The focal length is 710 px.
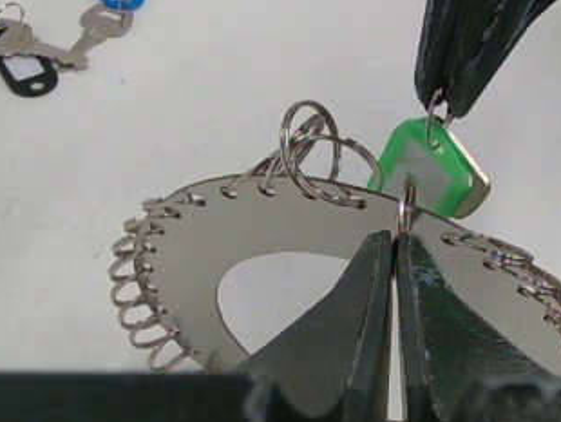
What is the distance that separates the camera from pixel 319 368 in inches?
3.25

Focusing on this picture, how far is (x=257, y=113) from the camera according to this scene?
35.4 centimetres

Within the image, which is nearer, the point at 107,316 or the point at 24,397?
the point at 24,397

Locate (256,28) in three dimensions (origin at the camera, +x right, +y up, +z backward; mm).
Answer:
(-13, 99, -388)

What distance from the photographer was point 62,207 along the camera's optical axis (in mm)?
315

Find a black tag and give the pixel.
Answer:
(24,73)

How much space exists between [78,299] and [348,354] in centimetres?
22.2

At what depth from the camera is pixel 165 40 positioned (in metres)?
0.38

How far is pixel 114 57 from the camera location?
36.8 centimetres

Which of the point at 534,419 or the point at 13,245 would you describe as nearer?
the point at 534,419

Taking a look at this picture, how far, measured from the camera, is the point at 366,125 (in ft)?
1.17

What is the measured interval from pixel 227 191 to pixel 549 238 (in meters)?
0.20

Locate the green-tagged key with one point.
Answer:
(429,167)

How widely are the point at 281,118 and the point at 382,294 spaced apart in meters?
0.25

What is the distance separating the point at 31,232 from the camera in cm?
30.7

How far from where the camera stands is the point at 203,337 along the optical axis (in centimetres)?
23.9

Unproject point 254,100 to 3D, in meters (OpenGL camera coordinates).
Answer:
(-0.012, 0.055, -0.358)

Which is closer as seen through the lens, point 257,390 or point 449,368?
point 257,390

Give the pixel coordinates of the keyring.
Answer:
(189, 267)

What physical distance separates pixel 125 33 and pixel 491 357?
0.33m
